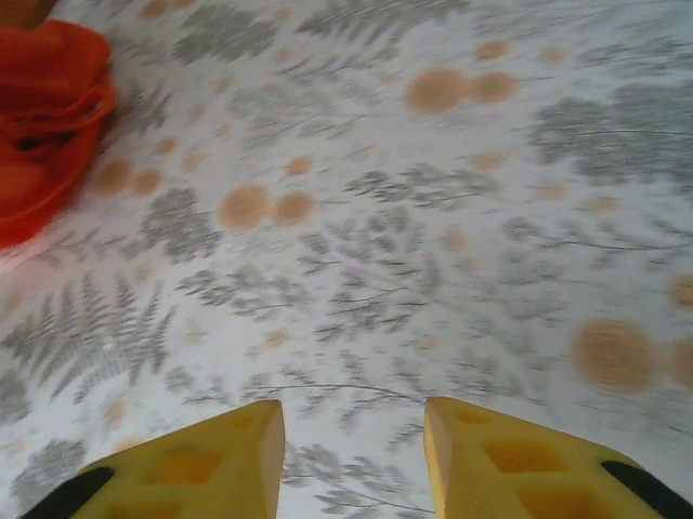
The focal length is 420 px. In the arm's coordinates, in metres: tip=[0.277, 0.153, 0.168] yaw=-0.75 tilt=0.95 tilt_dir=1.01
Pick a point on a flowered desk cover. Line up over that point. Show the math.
Flowered desk cover: pixel (354, 210)
Spot straight below the gripper: (428, 452)
Gap right in the picture ≈ -0.035 m
Gap up in the picture ≈ 0.158 m
Picture right, in the arm's axes = (cos(yaw), sin(yaw)) = (cos(-0.75), sin(-0.75)) = (0.732, -0.682)
Picture up, in the arm's axes = (-sin(yaw), cos(yaw)) = (0.682, 0.732)
Move = gap right · picture right + gap up · picture up = -0.035 · (0.732, -0.682) + 0.158 · (0.682, 0.732) = (0.082, 0.140) m
Target = tip + move = (0.277, 0.153) + (0.082, 0.140) = (0.359, 0.293) m
Distance to move = √(0.082² + 0.140²) = 0.162 m
Lined up before the move (within 0.02 m)? 0.162 ≥ 0.02, so no
